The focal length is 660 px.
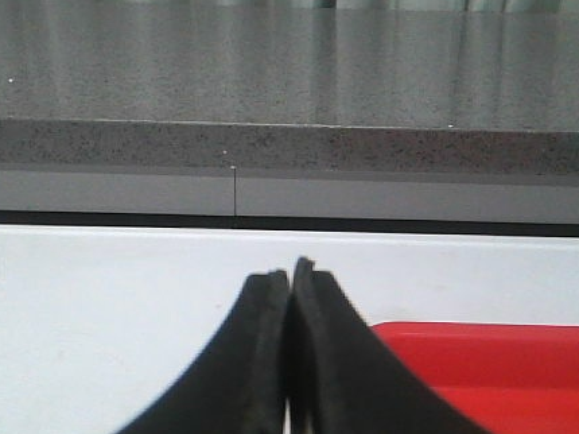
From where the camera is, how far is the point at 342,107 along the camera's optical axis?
580 mm

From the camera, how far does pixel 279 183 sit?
0.563 m

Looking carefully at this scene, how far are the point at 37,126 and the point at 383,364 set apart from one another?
504 mm

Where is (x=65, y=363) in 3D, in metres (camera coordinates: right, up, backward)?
(-0.137, -0.089, -0.415)

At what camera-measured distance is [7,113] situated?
1.774ft

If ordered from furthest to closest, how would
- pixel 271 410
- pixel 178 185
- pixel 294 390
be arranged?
1. pixel 178 185
2. pixel 294 390
3. pixel 271 410

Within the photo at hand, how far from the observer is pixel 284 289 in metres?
0.122

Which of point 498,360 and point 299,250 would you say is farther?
point 299,250

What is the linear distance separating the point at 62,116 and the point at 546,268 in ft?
1.339

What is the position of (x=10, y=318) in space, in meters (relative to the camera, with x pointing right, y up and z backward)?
(-0.188, -0.068, -0.454)

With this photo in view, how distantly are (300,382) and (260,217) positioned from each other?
0.478 m

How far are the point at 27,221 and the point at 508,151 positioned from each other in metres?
0.415

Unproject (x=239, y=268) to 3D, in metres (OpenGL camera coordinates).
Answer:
(-0.039, -0.040, -0.518)

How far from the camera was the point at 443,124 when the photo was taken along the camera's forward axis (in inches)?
21.16

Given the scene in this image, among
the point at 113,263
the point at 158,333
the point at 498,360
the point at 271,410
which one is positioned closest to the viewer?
the point at 271,410

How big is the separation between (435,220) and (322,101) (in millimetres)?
146

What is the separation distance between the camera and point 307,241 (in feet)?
1.836

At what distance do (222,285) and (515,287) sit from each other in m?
0.218

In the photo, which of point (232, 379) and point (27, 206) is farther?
point (27, 206)

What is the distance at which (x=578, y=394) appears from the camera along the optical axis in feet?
1.299

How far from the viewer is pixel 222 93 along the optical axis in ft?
2.011

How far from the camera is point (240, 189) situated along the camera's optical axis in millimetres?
567

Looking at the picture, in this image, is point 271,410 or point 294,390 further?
point 294,390
